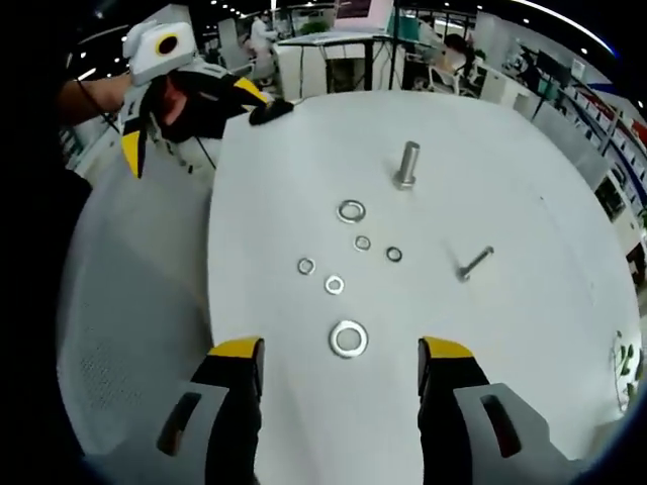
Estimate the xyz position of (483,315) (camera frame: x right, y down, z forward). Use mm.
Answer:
(162, 73, 177)

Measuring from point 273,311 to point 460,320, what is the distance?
0.186 m

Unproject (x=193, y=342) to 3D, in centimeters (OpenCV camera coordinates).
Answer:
(-14.5, 10.0, 17.7)

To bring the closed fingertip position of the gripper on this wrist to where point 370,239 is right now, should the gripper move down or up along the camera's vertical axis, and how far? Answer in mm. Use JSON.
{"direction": "up", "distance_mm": 70}

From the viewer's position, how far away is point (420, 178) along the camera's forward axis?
28.0 centimetres

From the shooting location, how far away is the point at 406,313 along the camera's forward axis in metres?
0.188

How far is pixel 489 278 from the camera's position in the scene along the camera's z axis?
0.198 m

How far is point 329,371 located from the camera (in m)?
0.166

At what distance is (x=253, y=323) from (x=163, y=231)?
152 millimetres

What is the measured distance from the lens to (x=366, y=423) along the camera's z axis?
0.138 m

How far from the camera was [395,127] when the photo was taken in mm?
357

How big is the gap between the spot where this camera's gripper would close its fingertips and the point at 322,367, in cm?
6.2

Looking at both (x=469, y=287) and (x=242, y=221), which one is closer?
(x=469, y=287)

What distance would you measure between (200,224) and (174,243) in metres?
0.062

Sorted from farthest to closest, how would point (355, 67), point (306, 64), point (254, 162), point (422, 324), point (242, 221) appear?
point (355, 67) > point (306, 64) > point (254, 162) > point (242, 221) > point (422, 324)

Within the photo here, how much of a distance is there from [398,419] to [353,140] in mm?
386

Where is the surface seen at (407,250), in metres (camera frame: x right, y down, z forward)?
(0.083, 0.003, 0.222)

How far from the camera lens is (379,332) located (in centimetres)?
18.1

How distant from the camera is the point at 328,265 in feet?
0.716

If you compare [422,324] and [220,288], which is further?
[220,288]

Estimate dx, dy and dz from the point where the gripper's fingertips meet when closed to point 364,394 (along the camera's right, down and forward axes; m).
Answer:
(0.025, 0.066, 0.027)

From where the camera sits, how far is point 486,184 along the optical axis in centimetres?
27.5

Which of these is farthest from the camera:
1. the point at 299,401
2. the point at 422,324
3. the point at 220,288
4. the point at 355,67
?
the point at 355,67

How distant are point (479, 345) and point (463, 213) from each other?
168 mm

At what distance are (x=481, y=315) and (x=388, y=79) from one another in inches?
86.31

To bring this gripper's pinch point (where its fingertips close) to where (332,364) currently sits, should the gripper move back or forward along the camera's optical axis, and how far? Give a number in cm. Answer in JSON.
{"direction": "forward", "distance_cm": 4.3}

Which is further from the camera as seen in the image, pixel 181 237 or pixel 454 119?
pixel 454 119
